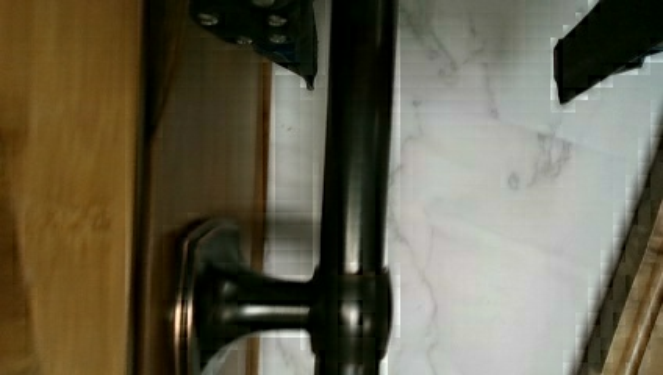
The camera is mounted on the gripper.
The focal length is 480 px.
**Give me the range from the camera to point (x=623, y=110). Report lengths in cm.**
Approximately 21.8 cm.

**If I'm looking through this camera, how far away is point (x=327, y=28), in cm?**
I'd estimate 22.7 cm.

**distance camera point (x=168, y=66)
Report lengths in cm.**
Approximately 12.4 cm.

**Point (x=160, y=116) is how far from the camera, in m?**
0.121 m, roughly.

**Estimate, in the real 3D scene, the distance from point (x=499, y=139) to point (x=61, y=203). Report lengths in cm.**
Looks like 18.0 cm.

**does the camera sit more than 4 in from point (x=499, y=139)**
yes

